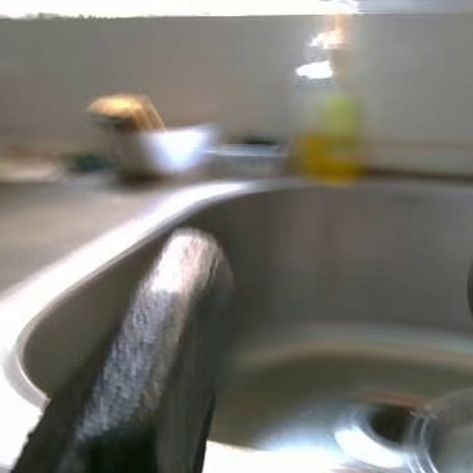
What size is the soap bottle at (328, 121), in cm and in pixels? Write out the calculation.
Physical size ≈ 18.2 cm
Opposite edges: (328, 15), (328, 181)
Size in pixels = 181 - 15 = 166 px
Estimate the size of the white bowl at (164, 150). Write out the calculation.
Physical size ≈ 11.5 cm
Opposite edges: (109, 152), (208, 149)
Size in pixels = √((208 - 109)² + (152 - 149)²) = 99 px
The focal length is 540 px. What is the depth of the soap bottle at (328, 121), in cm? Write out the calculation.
Distance from the camera = focal length × physical size / size in pixels = 540 × 18.2 / 166 = 59.2 cm
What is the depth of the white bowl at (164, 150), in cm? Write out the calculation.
Distance from the camera = focal length × physical size / size in pixels = 540 × 11.5 / 99 = 62.7 cm
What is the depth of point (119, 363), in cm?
6.3
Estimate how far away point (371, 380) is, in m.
0.59
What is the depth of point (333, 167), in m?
0.62
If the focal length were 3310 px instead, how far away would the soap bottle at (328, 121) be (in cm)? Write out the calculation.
Distance from the camera = focal length × physical size / size in pixels = 3310 × 18.2 / 166 = 362.9 cm
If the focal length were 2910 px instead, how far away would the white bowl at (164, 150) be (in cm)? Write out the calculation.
Distance from the camera = focal length × physical size / size in pixels = 2910 × 11.5 / 99 = 338.0 cm
